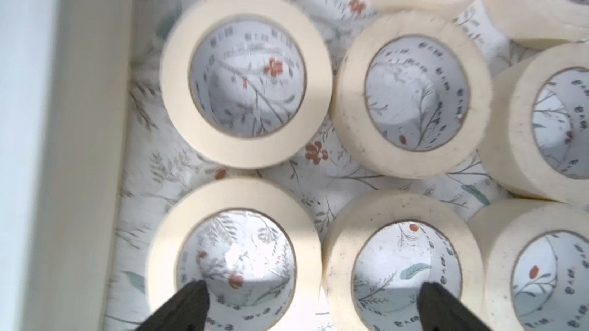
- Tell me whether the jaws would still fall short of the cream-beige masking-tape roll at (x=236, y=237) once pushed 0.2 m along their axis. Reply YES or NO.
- NO
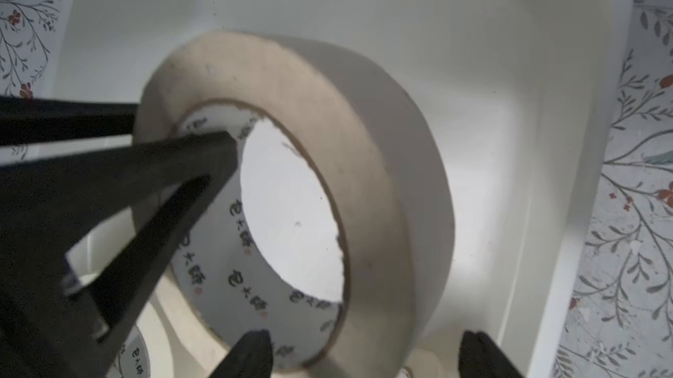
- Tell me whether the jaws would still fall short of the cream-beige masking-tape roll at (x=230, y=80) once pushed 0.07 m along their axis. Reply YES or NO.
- NO
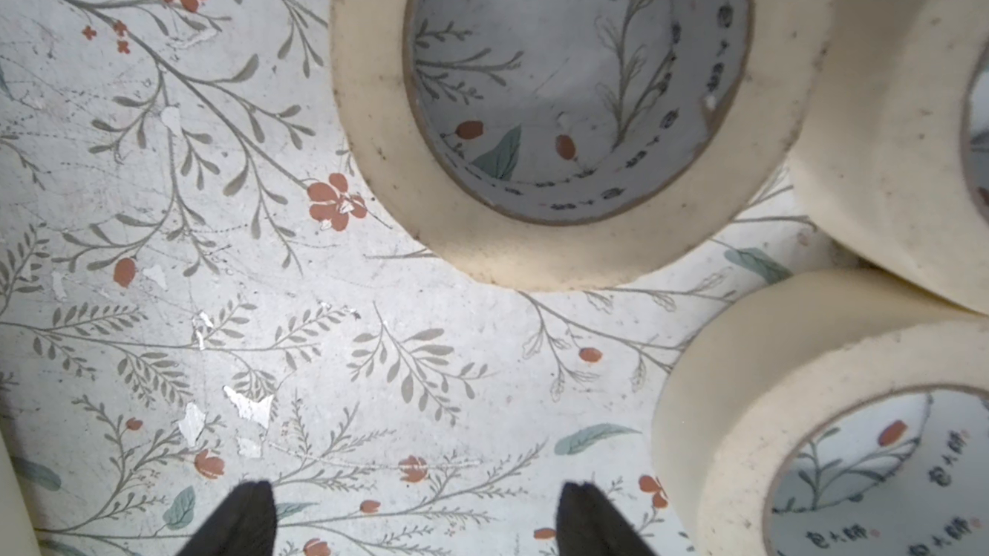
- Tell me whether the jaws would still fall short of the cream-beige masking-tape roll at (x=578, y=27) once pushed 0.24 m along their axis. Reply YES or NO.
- NO
